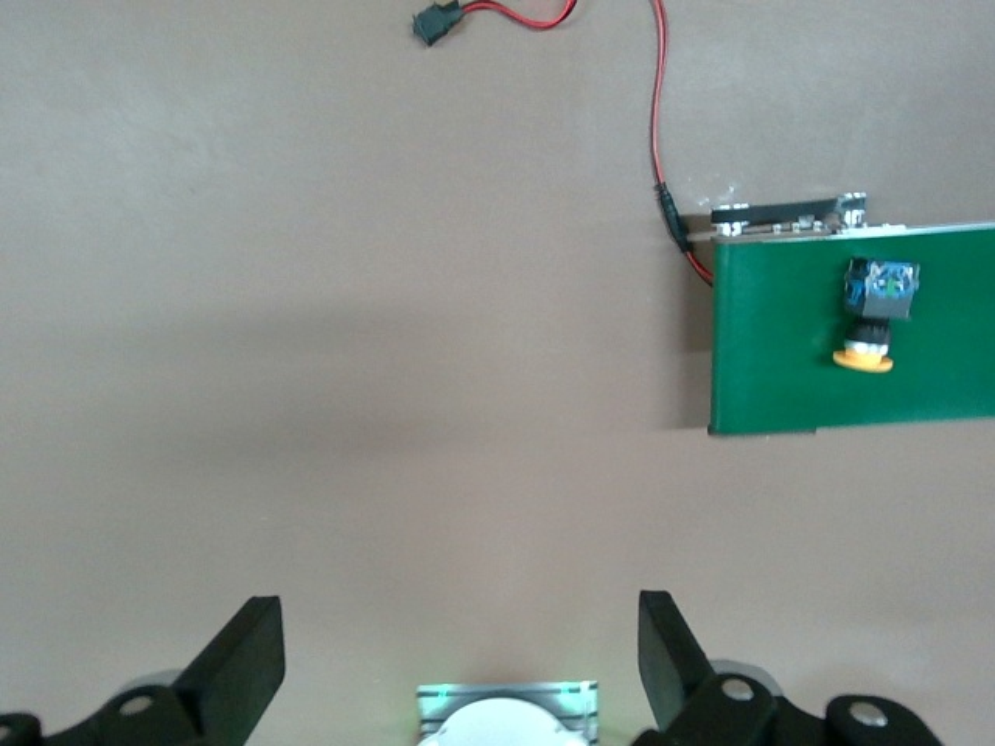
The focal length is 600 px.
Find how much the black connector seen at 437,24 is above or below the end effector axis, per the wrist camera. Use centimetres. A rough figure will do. You need 30 cm up.
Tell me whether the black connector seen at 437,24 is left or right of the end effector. Left for the black connector seen at 437,24.
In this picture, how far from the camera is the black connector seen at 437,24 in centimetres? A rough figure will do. Roughly 44 cm.
